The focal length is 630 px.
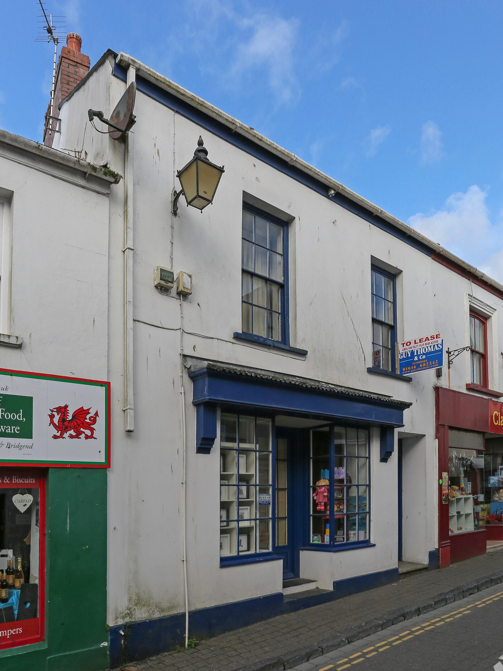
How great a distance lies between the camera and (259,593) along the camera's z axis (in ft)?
27.2

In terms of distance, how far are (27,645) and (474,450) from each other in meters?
11.3

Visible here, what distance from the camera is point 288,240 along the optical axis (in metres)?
9.99

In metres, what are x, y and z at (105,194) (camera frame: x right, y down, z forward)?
(-1.66, -1.60, 7.13)

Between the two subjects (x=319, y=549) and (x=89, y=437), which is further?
(x=319, y=549)

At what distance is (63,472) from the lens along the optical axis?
641 centimetres

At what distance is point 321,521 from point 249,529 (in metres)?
1.91

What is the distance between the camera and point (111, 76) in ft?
24.8

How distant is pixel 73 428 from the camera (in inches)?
256

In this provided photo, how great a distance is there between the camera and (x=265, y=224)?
973 cm

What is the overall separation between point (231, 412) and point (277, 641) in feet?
9.18

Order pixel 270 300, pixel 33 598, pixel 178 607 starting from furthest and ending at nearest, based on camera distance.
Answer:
pixel 270 300
pixel 178 607
pixel 33 598

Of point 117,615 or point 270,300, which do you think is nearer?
point 117,615

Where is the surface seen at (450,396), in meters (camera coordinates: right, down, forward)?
(4.26, 1.32, 13.44)

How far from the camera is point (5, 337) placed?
602cm

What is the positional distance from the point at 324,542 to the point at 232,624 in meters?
2.50

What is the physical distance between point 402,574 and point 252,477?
14.9 feet

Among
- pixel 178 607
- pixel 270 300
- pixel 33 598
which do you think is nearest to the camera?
pixel 33 598

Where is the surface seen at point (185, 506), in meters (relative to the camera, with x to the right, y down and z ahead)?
(-0.78, 2.04, 7.55)

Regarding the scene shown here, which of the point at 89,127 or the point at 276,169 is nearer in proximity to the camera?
the point at 89,127

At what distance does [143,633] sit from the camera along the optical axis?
22.4ft

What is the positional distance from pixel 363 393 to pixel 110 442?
4.92 m

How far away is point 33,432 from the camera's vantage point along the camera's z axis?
6211 millimetres
